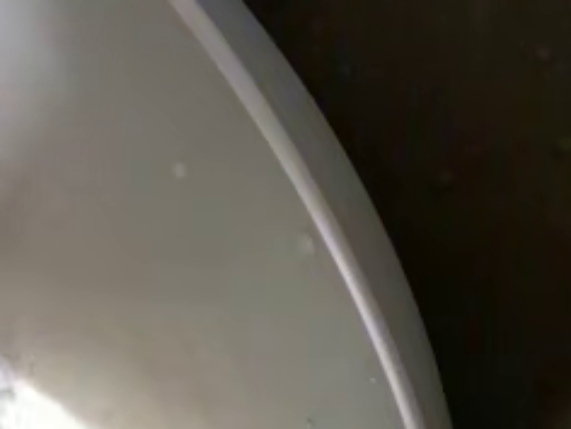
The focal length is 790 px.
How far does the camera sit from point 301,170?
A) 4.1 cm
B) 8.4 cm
B) 8.4 cm
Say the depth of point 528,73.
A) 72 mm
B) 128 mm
A) 72 mm
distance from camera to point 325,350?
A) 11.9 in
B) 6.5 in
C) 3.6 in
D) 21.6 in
C) 3.6 in
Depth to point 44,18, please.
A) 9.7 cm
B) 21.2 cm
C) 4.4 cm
A) 9.7 cm
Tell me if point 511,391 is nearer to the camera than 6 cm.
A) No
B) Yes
A) No
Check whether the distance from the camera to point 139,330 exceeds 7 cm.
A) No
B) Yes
B) Yes
